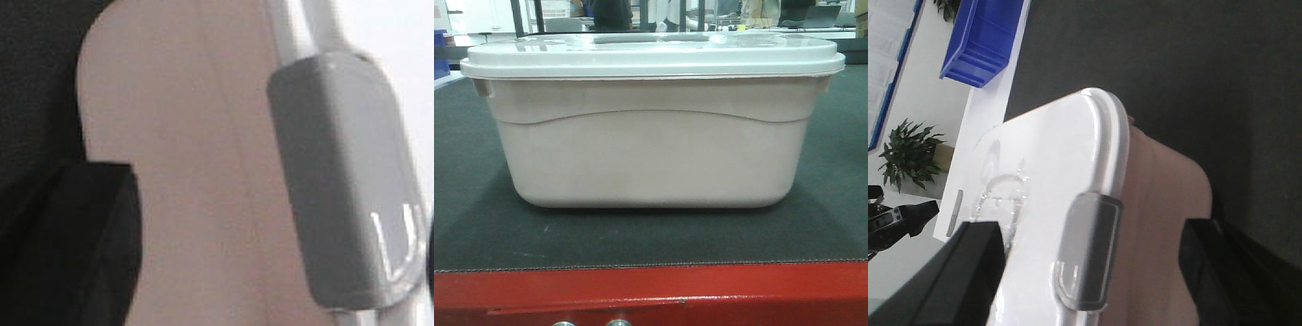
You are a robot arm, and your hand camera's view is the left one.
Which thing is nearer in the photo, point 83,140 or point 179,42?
point 179,42

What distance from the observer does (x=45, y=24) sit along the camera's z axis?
0.329 meters

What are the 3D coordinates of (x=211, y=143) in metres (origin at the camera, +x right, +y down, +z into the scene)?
(-0.002, -0.006, 0.252)

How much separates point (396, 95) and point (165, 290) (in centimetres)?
10.2

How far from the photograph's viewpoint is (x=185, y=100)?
0.841 ft

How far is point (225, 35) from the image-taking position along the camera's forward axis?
23.9 cm

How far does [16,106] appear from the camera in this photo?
1.025ft

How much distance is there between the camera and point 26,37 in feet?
1.054

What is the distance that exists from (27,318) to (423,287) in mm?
136

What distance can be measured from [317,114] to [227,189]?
51 mm

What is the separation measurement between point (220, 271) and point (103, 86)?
0.308ft

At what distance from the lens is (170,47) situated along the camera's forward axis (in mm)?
257

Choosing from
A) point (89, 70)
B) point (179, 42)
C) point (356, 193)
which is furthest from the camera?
point (89, 70)

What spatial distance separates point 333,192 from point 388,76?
0.146 feet

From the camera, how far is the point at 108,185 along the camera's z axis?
110mm

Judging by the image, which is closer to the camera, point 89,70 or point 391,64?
point 391,64

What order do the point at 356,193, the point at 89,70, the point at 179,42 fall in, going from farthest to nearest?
the point at 89,70 → the point at 179,42 → the point at 356,193

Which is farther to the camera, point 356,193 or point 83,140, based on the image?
point 83,140

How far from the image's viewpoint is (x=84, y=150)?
1.077 feet

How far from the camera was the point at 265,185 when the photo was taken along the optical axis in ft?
0.781

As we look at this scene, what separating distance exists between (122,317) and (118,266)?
12 mm

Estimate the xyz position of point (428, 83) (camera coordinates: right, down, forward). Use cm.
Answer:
(6.7, -2.5, 24.4)

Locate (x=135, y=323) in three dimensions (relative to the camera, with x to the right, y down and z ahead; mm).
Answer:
(-27, 53, 275)
